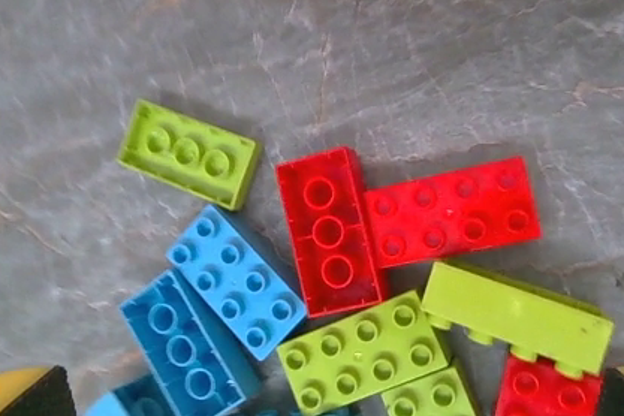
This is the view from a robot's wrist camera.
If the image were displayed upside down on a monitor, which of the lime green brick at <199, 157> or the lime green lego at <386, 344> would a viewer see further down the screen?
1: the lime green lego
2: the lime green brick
2
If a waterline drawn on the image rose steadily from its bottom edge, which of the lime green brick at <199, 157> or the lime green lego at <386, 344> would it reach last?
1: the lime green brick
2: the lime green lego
1
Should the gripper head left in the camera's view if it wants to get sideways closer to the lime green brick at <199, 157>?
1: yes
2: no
1
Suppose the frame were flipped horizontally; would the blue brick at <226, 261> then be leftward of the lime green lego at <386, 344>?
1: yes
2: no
2
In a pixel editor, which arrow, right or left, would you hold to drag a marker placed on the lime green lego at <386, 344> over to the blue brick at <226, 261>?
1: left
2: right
1
